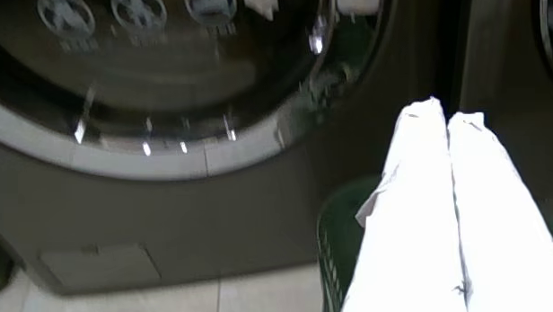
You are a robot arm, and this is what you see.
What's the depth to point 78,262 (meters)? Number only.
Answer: 0.997
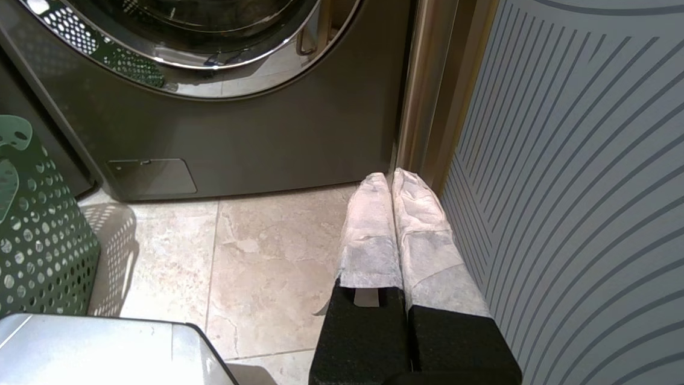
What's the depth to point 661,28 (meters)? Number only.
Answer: 0.158
